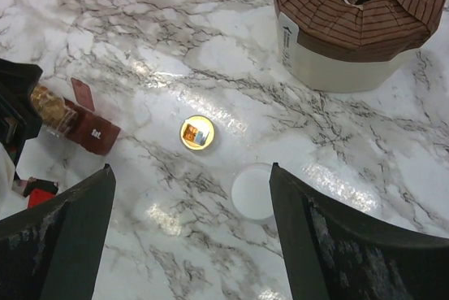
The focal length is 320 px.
forward end effector travel left to the paper-covered roll = 14.3 centimetres.
hand lateral shift for the paper-covered roll = Right: 12.2 centimetres.
